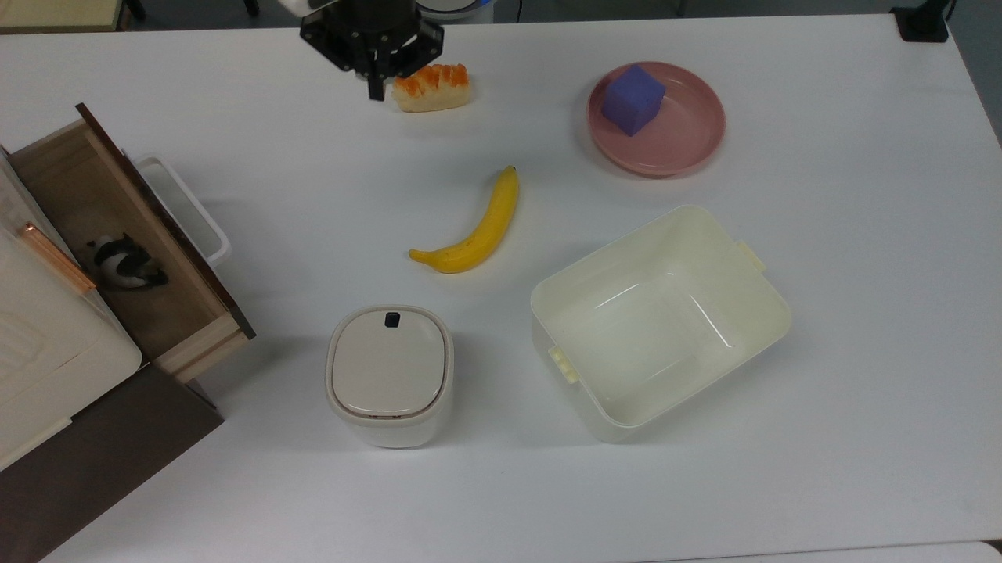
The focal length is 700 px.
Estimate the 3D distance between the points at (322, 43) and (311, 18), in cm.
2.2
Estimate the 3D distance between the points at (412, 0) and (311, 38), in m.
0.10
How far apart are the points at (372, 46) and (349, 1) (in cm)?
8.4
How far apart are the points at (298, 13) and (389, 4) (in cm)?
8.4
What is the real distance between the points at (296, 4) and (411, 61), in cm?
16.7
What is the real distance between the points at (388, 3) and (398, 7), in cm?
1.4
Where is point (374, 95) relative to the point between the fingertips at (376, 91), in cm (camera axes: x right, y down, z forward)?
0.0, 0.6, -0.9
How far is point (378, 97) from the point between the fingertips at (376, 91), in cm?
1.2
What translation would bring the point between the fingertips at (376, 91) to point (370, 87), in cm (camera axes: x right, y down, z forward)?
-0.1, 0.2, -2.3
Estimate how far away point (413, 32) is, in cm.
60.4
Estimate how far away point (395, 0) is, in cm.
54.8
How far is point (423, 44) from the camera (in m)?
0.63
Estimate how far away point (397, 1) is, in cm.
54.9
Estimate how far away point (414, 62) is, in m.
0.64
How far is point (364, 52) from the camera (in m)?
0.62
